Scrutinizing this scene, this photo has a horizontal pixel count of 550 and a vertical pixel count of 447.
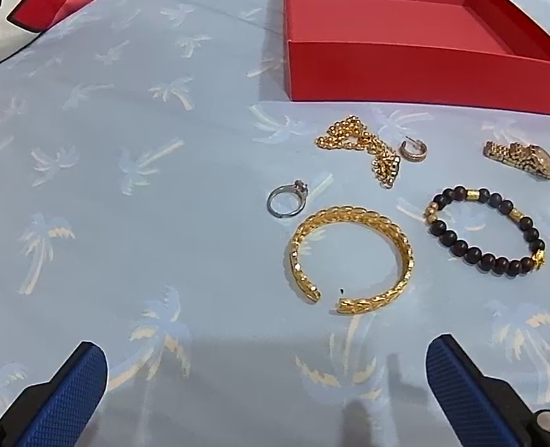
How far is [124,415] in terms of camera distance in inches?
5.57

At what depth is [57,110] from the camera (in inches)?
11.71

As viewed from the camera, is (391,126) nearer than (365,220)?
No

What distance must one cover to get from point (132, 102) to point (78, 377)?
25.2 centimetres

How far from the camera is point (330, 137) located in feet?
0.80

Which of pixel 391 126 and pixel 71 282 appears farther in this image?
pixel 391 126

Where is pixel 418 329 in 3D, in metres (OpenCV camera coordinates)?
(0.063, 0.046, 0.160)

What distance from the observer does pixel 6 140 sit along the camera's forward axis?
277 millimetres

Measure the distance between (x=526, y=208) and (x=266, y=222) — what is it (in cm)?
15.6

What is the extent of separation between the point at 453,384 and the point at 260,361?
0.278ft

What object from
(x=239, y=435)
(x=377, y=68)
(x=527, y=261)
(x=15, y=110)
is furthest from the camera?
(x=15, y=110)

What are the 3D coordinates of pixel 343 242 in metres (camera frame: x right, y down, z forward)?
(0.034, 0.009, 0.194)

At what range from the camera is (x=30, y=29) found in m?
0.41

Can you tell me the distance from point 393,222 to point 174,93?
200 millimetres

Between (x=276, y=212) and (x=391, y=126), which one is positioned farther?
(x=391, y=126)

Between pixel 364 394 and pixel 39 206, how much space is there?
218mm

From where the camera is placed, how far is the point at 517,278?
17.2 centimetres

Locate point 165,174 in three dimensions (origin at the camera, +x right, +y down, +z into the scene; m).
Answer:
(-0.067, -0.030, 0.232)

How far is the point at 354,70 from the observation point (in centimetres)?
25.3

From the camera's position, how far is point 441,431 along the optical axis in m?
0.13

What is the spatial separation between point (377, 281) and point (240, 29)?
306 millimetres

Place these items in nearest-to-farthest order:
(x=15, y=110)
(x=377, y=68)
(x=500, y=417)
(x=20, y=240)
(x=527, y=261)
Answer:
1. (x=500, y=417)
2. (x=527, y=261)
3. (x=20, y=240)
4. (x=377, y=68)
5. (x=15, y=110)

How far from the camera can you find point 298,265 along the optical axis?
181 mm
